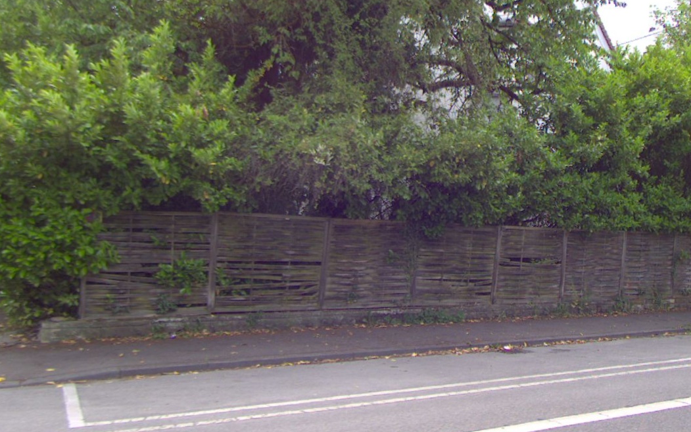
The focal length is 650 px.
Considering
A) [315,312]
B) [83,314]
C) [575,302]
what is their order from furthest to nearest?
1. [575,302]
2. [315,312]
3. [83,314]

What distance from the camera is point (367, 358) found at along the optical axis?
28.5 ft

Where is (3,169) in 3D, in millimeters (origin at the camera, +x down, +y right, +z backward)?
(-551, -4264, -8691)

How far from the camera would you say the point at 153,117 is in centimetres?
918

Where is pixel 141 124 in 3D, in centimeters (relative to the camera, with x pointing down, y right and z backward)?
(-112, -259, -868)

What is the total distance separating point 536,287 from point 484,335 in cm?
326

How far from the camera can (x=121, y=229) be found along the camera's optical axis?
9.56m

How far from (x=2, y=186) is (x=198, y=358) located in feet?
10.7

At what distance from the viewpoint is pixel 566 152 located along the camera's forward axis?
12.7 metres

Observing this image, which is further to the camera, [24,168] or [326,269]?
[326,269]

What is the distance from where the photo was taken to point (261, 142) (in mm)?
10009

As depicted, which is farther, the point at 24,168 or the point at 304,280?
the point at 304,280

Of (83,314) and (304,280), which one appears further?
(304,280)

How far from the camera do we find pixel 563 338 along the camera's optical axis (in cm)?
1041

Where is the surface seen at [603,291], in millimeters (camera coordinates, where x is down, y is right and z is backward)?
(1585, 5669, -13646)

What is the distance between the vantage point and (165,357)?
324 inches

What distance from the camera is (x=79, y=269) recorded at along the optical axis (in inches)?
368

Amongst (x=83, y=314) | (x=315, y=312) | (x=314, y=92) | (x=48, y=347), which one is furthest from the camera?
(x=314, y=92)

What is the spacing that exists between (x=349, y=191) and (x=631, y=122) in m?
6.52

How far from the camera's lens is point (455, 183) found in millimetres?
11411

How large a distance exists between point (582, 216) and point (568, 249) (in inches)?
32.1

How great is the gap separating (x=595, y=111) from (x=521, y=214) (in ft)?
8.63

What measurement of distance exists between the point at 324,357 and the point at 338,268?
97.1 inches
